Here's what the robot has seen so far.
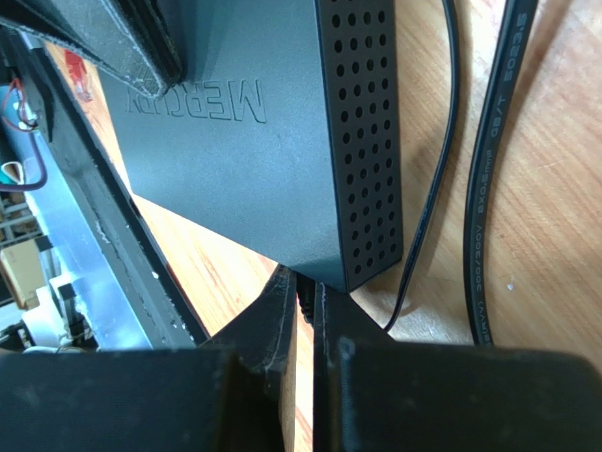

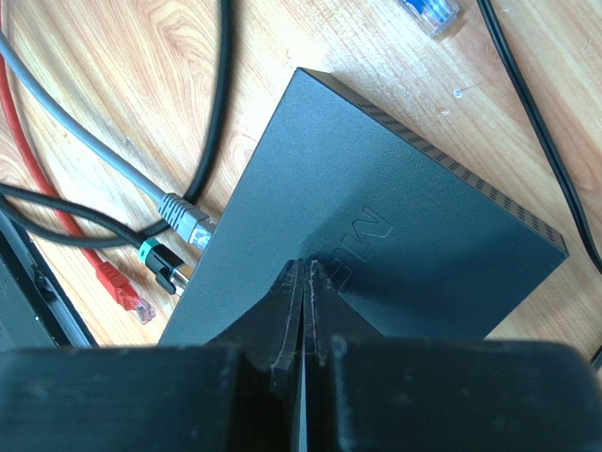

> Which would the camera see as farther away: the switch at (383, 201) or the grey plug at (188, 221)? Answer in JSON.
{"estimate": "grey plug"}
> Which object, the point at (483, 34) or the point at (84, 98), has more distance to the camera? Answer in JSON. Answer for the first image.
{"estimate": "point at (84, 98)"}
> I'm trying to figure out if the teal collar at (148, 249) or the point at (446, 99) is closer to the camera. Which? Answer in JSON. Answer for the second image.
{"estimate": "point at (446, 99)"}
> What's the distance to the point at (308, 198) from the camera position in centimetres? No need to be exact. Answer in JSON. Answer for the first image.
{"estimate_cm": 11}
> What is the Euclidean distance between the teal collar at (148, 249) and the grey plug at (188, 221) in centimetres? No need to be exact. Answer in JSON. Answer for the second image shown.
{"estimate_cm": 3}
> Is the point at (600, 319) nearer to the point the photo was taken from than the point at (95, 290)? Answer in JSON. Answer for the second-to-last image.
{"estimate": true}
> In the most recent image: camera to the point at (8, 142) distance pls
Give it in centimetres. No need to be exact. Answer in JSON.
{"estimate_cm": 26}
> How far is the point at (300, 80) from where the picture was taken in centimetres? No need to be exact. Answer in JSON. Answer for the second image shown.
{"estimate_cm": 13}
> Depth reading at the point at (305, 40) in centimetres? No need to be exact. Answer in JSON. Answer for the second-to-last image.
{"estimate_cm": 9}
